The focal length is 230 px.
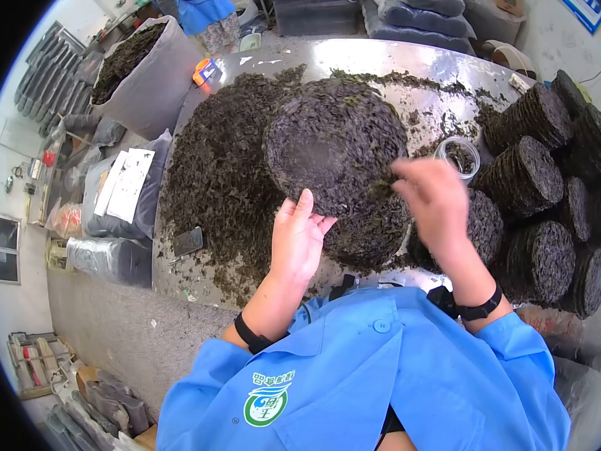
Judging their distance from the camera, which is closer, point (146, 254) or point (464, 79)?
point (464, 79)

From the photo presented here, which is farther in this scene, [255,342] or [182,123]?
[182,123]

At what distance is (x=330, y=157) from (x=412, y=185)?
114 millimetres

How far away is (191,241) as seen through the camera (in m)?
0.759

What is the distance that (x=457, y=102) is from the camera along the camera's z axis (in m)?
0.649

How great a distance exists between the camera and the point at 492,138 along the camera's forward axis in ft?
1.818

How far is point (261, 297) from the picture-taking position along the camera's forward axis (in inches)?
11.29

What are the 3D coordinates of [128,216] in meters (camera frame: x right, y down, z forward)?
(-0.707, -0.036, 0.748)

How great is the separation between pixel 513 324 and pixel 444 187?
0.748ft

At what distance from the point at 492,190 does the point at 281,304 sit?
2.009ft

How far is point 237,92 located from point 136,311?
198.9cm

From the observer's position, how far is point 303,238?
0.932 feet

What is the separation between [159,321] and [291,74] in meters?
1.933

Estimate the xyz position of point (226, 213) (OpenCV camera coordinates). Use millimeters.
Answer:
(-241, -39, 726)

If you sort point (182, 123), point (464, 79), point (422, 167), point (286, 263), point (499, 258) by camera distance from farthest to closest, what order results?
point (182, 123) → point (464, 79) → point (499, 258) → point (286, 263) → point (422, 167)

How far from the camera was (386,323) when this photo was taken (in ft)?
0.819

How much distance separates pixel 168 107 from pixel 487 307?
1.309 meters

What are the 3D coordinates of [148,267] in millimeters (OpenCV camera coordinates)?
(-729, 197, 915)

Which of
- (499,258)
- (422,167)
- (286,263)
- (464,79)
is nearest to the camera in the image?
(422,167)

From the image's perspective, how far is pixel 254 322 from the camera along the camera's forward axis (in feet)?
0.947

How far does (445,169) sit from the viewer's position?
0.677 ft

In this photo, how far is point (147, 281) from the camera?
2.920ft
